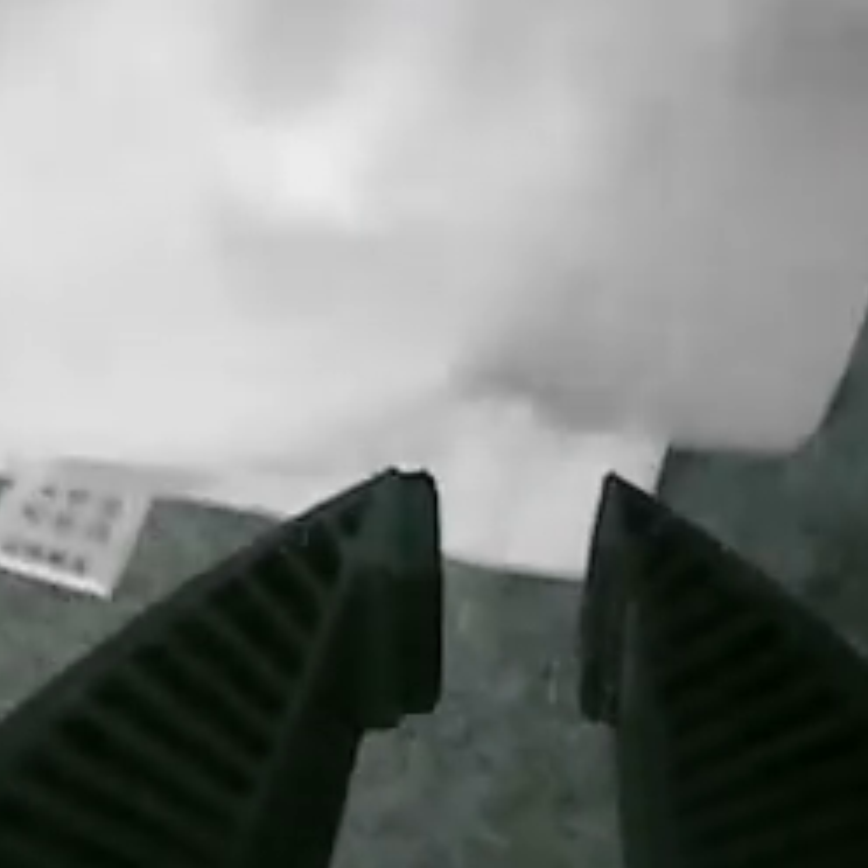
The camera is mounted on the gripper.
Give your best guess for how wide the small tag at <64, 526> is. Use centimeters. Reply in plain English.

The width across the small tag at <64, 526> works out to 1.4 centimeters.

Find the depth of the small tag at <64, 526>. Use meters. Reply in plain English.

The small tag at <64, 526> appears at a camera distance of 0.163 meters.

